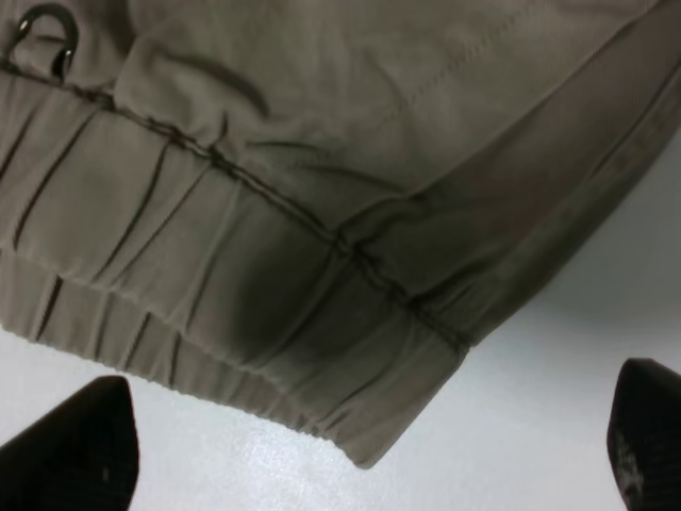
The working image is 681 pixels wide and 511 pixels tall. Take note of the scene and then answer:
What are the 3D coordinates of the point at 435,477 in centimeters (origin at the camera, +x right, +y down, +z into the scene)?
(2.6, 6.2, 17.9)

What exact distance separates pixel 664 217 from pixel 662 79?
3.5cm

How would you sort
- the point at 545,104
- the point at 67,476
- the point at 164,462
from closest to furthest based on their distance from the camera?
1. the point at 67,476
2. the point at 545,104
3. the point at 164,462

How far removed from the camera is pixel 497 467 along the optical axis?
176 millimetres

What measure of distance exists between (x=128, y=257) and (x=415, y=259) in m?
0.070

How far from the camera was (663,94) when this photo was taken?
0.487 feet

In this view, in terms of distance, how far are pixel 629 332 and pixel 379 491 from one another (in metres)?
0.080

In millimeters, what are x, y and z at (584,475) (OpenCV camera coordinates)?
(64, 59, 172)

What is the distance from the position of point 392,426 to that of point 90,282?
83 millimetres

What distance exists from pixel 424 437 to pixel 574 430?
0.129 ft

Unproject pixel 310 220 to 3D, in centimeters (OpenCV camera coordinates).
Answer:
(-0.7, -0.8, 15.5)

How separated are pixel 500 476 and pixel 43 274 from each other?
13.0cm

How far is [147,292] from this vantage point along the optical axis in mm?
160

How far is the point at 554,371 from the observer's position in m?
0.171

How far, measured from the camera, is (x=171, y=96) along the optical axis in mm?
157

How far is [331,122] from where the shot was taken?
0.156m

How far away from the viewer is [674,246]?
0.163 metres

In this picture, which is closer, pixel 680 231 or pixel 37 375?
pixel 680 231

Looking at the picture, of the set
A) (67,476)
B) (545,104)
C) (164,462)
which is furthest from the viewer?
(164,462)

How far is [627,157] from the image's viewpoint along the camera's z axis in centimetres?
15.3

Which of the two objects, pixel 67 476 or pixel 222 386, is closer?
pixel 67 476

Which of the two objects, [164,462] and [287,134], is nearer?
[287,134]

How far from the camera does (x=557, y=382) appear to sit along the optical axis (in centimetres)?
17.1
